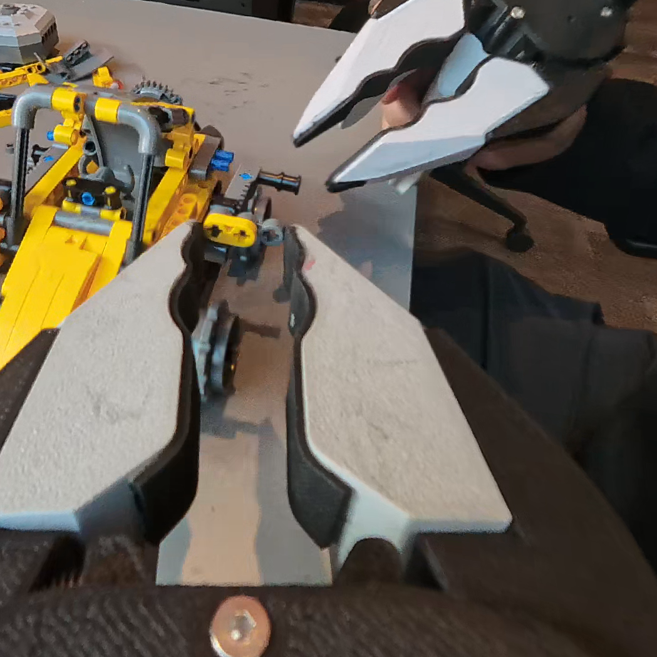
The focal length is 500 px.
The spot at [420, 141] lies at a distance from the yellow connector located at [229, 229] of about 0.10 m.
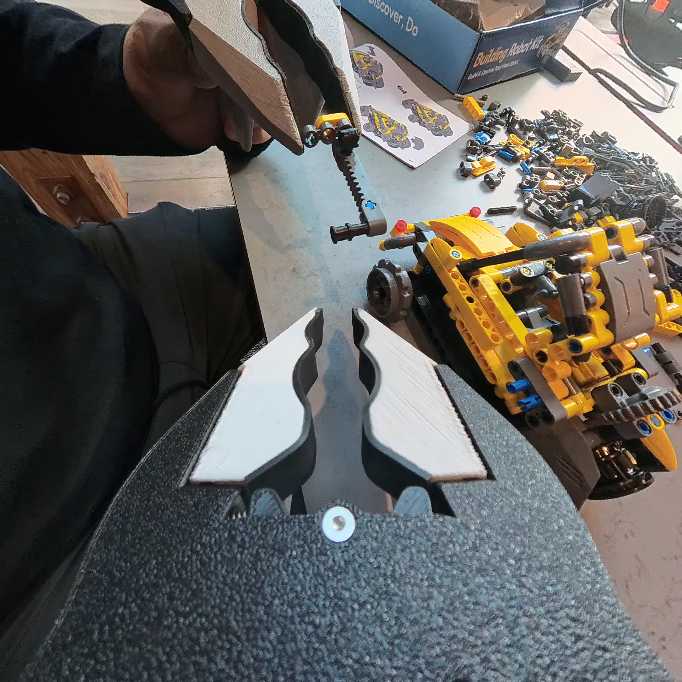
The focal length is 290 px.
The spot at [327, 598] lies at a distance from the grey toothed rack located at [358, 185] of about 0.13 m.
